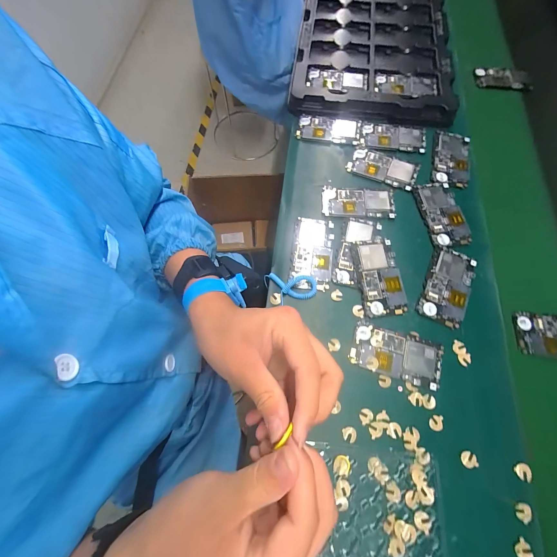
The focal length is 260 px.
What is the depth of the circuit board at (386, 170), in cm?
48.3
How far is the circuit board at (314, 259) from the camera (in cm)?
42.8
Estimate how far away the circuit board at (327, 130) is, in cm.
51.9
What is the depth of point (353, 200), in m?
0.453
